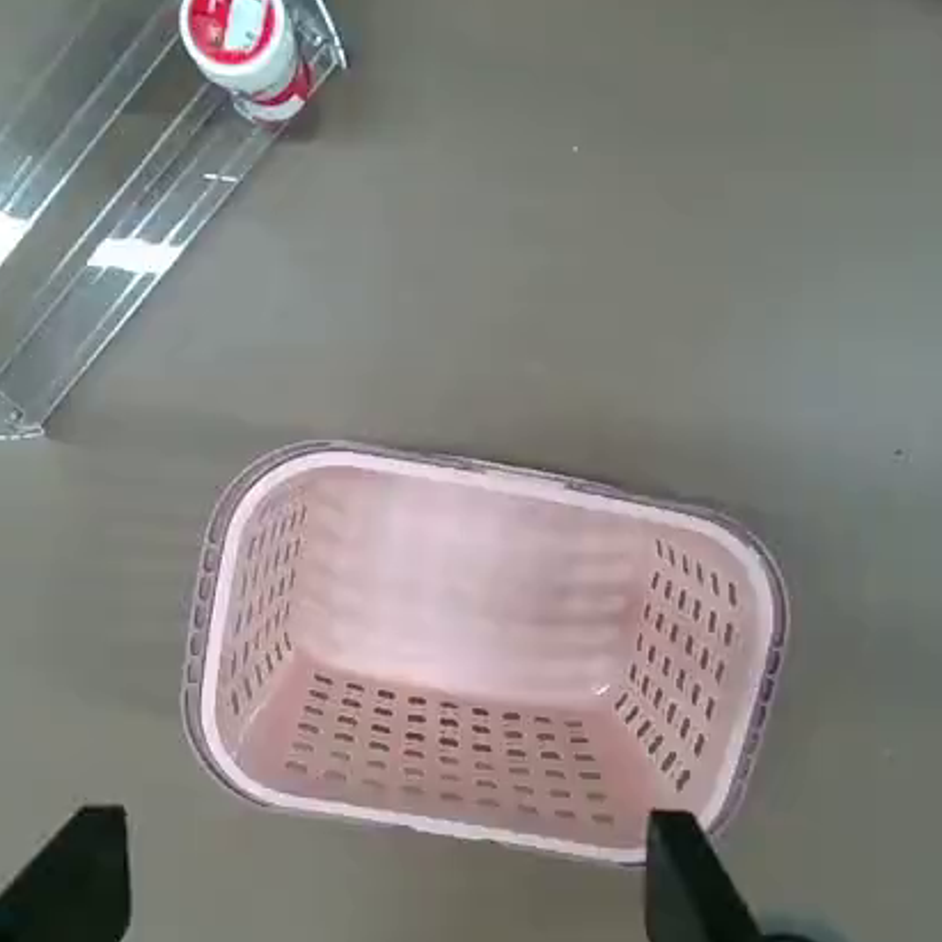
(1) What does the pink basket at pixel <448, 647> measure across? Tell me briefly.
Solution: The pink basket at pixel <448, 647> is approximately 0.198 meters in width.
